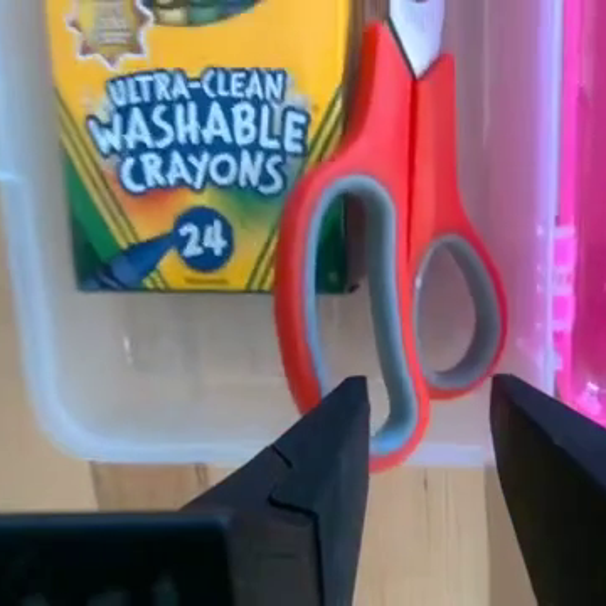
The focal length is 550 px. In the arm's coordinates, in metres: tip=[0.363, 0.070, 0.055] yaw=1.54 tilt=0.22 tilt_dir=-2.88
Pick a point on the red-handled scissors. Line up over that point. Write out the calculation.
Red-handled scissors: at (393, 320)
Where the gripper would land: (432, 339)
Error right in the picture ≈ -0.010 m
Error up in the picture ≈ 0.012 m
Picture right, in the arm's axes = (cos(yaw), sin(yaw)) = (cos(1.54), sin(1.54)) = (0.031, 1.000)
Picture up, in the arm's axes = (-sin(yaw), cos(yaw)) = (-1.000, 0.031)
Move = error right × picture right + error up × picture up = -0.010 × (0.031, 1.000) + 0.012 × (-1.000, 0.031) = (-0.012, -0.010) m
Goal = tip + move = (0.363, 0.070) + (-0.012, -0.010) = (0.351, 0.060) m
Distance to move = √((-0.012)² + (-0.010)²) = 0.016 m
Lined up to begin with (within 0.02 m)? 0.016 < 0.02, so yes
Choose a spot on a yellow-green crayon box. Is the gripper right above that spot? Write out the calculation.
Yellow-green crayon box: at (199, 135)
Where the gripper would land: (432, 339)
Error right in the picture ≈ -0.057 m
Error up in the picture ≈ 0.055 m
Picture right, in the arm's axes = (cos(yaw), sin(yaw)) = (cos(1.54), sin(1.54)) = (0.031, 1.000)
Picture up, in the arm's axes = (-sin(yaw), cos(yaw)) = (-1.000, 0.031)
Move = error right × picture right + error up × picture up = -0.057 × (0.031, 1.000) + 0.055 × (-1.000, 0.031) = (-0.057, -0.055) m
Goal = tip + move = (0.363, 0.070) + (-0.057, -0.055) = (0.306, 0.015) m
Distance to move = √((-0.057)² + (-0.055)²) = 0.079 m
Lined up (within 0.02 m)? 0.079 ≥ 0.02, so no
